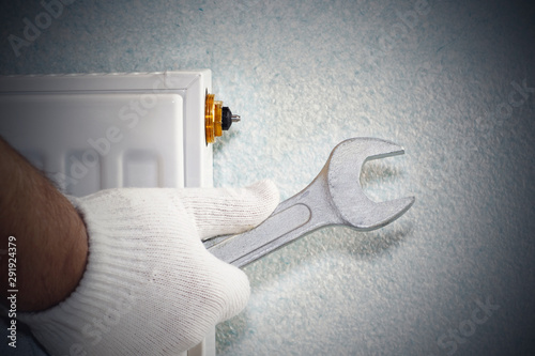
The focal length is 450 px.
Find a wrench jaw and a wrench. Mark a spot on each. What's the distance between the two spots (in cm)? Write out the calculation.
Wrench jaw: pixel (352, 188), depth ≈ 26.9 cm
Wrench: pixel (319, 204), depth ≈ 26.9 cm
Offset across the image ≈ 2.2 cm
Depth offset = 26.9 − 26.9 = 0.0 cm
Total distance = √(offset across the image² + depth offset²) = √(2.2² + 0.0²) = 2.2 cm
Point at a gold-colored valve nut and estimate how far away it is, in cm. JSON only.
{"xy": [216, 118], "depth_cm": 29.4}
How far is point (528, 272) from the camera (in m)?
0.31
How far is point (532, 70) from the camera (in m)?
0.31
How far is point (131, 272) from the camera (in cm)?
22.1
